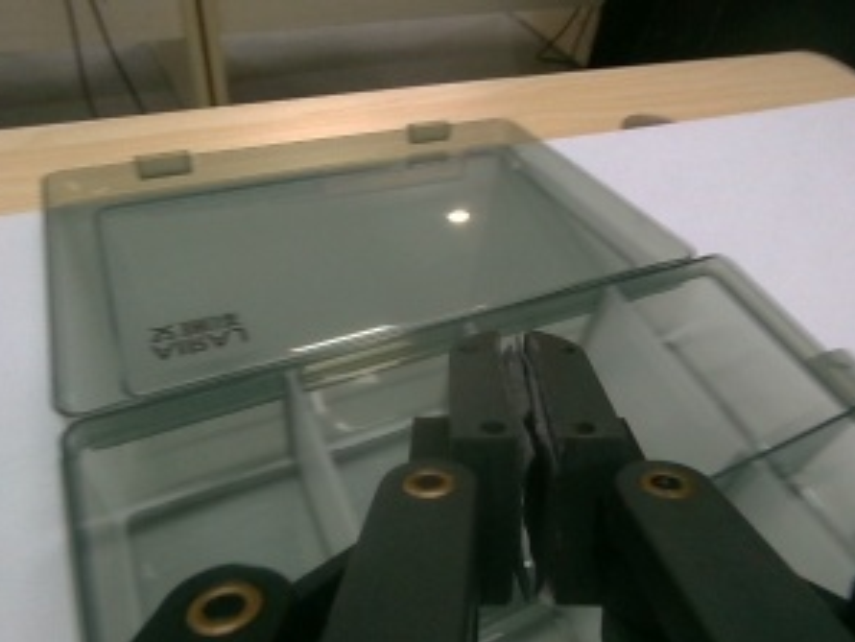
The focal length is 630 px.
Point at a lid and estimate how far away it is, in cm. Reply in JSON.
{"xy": [246, 260], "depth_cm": 22.5}
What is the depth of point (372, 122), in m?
0.345
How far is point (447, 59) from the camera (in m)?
1.559
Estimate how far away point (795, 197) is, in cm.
31.8
